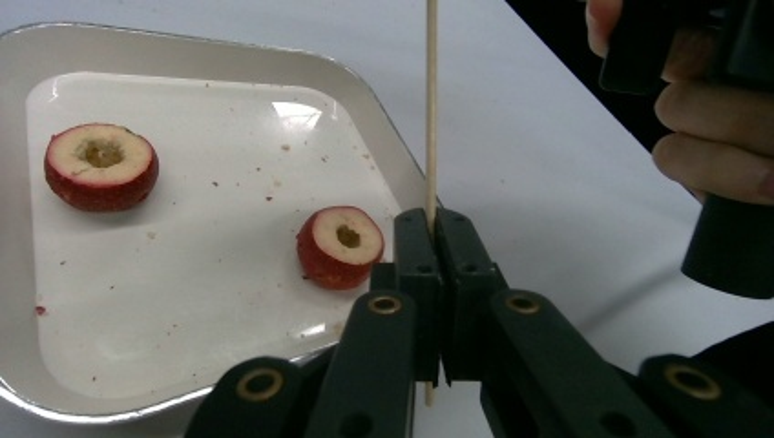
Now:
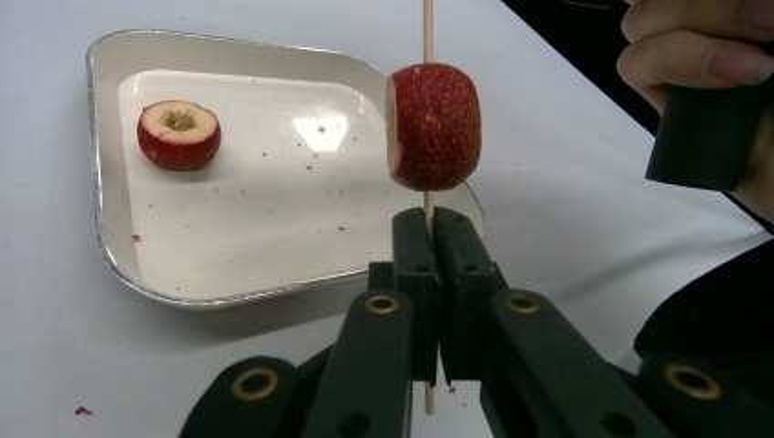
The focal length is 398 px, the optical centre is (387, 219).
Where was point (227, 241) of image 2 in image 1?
[163, 306]
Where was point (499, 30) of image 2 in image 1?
[486, 19]
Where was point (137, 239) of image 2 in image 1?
[42, 313]
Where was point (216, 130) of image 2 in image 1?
[150, 164]
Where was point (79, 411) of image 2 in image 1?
out of view
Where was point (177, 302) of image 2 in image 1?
[83, 421]
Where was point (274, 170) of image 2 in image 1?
[227, 205]
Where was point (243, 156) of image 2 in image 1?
[188, 187]
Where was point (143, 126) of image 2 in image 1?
[50, 163]
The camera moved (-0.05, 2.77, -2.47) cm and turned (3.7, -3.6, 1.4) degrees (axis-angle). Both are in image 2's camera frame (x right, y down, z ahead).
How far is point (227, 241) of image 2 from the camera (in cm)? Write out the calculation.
In image 1: (163, 306)
Lens distortion: small
With the camera's turn undone = (163, 306) rotated by (-3.7, 3.6, -1.4) degrees = (194, 335)
Shift in y = 335 − 241 = 94 px
Pixels from centre = 335 − 219 = 116 px
Depth = (focal length × move down − pixels from centre × move ahead) / shift = (398 × 2.77 − 116 × (-2.47)) / 94 = (1102.46 − (-286.52)) / 94 = 1388.98 / 94 = 14.8 cm
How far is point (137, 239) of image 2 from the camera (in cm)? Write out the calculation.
In image 1: (42, 313)
Lens distortion: small
With the camera's turn undone = (42, 313) rotated by (-3.7, 3.6, -1.4) degrees = (81, 343)
Shift in y = 343 − 239 = 104 px
Pixels from centre = 343 − 219 = 124 px
Depth = (focal length × move down − pixels from centre × move ahead) / shift = (398 × 2.77 − 124 × (-2.47)) / 104 = (1102.46 − (-306.28)) / 104 = 1408.74 / 104 = 13.5 cm
